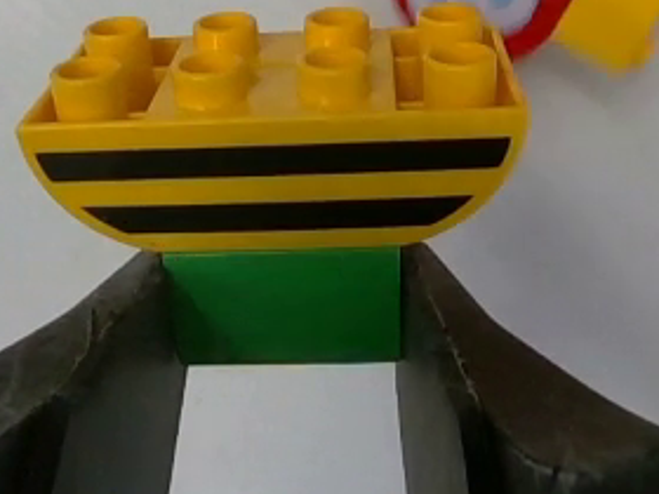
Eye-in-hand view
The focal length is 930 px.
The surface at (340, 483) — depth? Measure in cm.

28.1

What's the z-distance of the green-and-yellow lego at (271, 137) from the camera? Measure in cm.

11.2

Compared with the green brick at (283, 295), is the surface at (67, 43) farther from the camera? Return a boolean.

True

